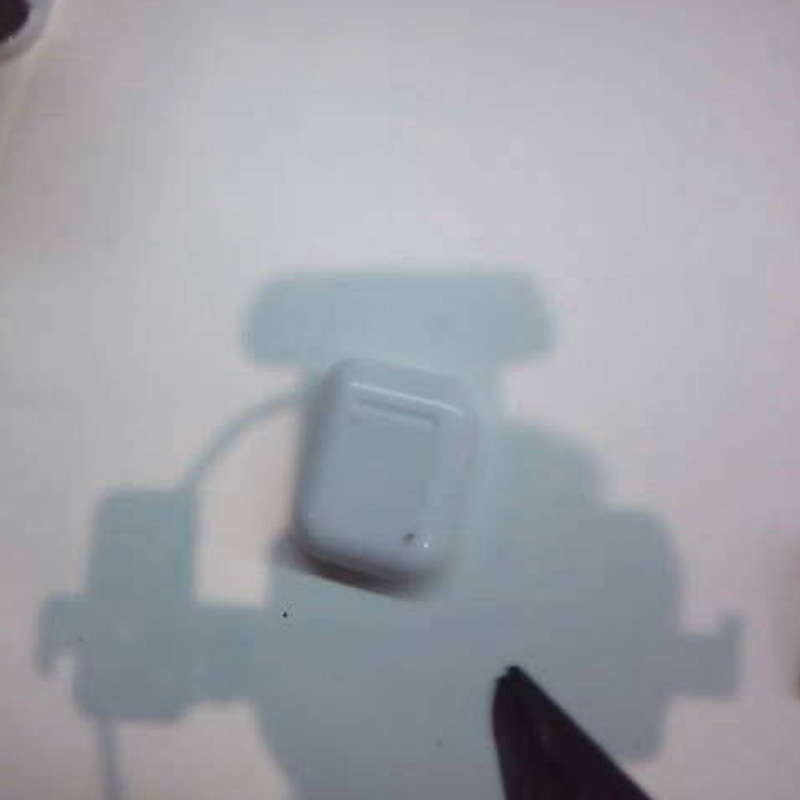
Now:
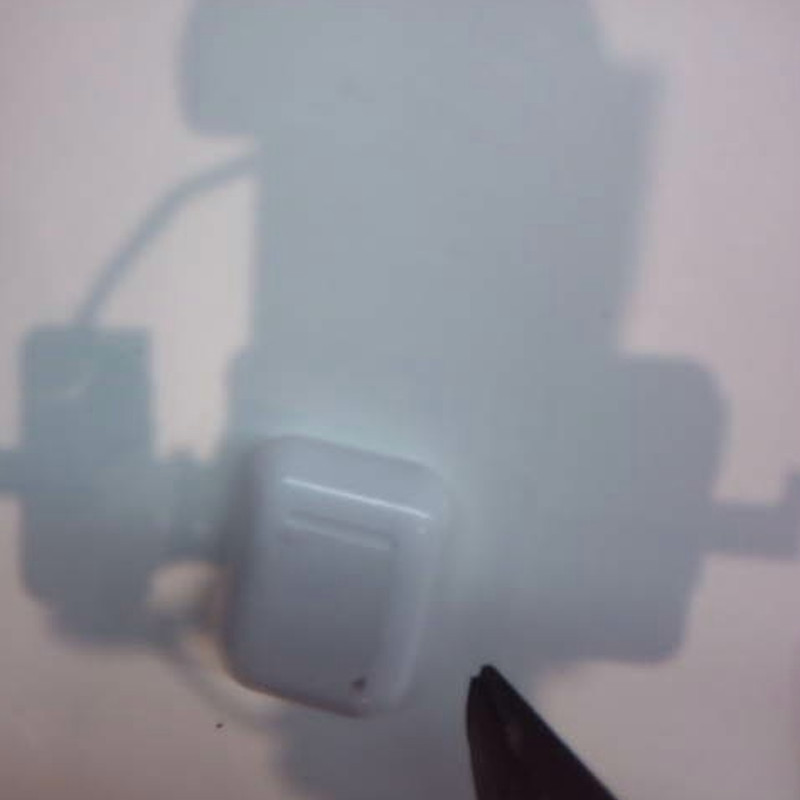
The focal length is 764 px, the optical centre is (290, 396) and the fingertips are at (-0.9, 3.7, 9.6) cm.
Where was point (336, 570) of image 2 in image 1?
[391, 444]
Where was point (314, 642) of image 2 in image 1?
[373, 502]
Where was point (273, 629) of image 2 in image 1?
[341, 490]
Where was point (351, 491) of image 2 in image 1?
[403, 388]
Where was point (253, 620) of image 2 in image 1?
[324, 487]
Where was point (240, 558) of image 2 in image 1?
[309, 452]
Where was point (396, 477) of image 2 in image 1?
[436, 391]
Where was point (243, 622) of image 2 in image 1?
[315, 490]
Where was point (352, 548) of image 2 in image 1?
[404, 427]
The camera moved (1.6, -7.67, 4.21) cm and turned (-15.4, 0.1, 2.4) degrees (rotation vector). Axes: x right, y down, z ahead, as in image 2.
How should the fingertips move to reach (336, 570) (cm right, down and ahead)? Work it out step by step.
In image 1: (391, 444)
Lens distortion: small
With the camera's turn undone = (391, 444) rotated by (15.4, -0.1, -2.4) degrees = (389, 232)
Shift in y = 232 − 570 = -338 px
Pixels from centre = 232 − 396 = -164 px
Depth = (focal length × move down − pixels from centre × move ahead) ÷ shift = (764 × (-7.67) − (-164) × 4.21) ÷ (-338) = (-5859.88 − (-690.44)) ÷ (-338) = -5169.44 ÷ (-338) = 15.3 cm
Right of the camera = (x − centre x) × depth ÷ focal length = (336 − 290) × 15.3 ÷ 764 = 0.9 cm
Down from the camera = (y − centre y) × depth ÷ focal length = (570 − 396) × 15.3 ÷ 764 = 3.5 cm
Offset = (right, down, depth) − fingertips = (0.9, 3.5, 15.3) − (-0.9, 3.7, 9.6) = (1.8, -0.2, 5.7) cm
Between the fingers? no
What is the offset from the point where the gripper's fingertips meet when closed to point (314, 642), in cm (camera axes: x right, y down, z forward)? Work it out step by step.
In image 1: (373, 502)
Lens distortion: small
With the camera's turn undone = (373, 502) rotated by (15.4, -0.1, -2.4) degrees = (372, 292)
Shift in y = 292 − 642 = -350 px
Pixels from centre = 292 − 396 = -104 px
Depth = (focal length × move down − pixels from centre × move ahead) ÷ shift = (764 × (-7.67) − (-104) × 4.21) ÷ (-350) = (-5859.88 − (-437.84)) ÷ (-350) = -5422.04 ÷ (-350) = 15.5 cm
Right of the camera = (x − centre x) × depth ÷ focal length = (314 − 290) × 15.5 ÷ 764 = 0.5 cm
Down from the camera = (y − centre y) × depth ÷ focal length = (642 − 396) × 15.5 ÷ 764 = 5.0 cm
Offset = (right, down, depth) − fingertips = (0.5, 5.0, 15.5) − (-0.9, 3.7, 9.6) = (1.4, 1.3, 5.9) cm
Between the fingers? no
